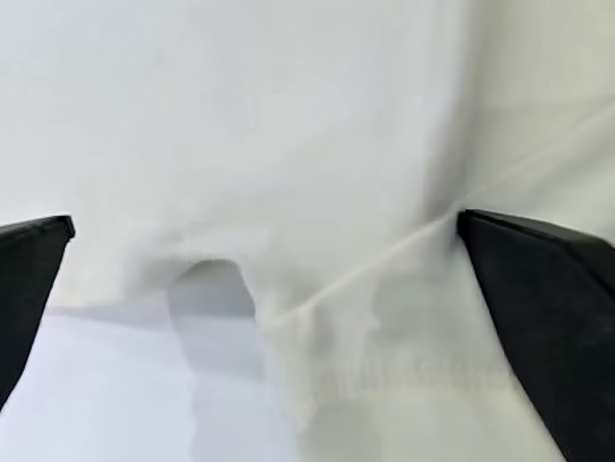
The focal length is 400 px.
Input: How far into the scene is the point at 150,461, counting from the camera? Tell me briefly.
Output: The depth of the point at 150,461 is 12.7 centimetres.
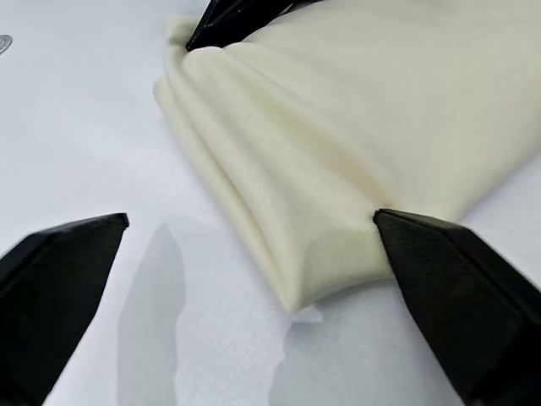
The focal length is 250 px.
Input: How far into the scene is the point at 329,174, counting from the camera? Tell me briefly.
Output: The depth of the point at 329,174 is 10.0 centimetres.
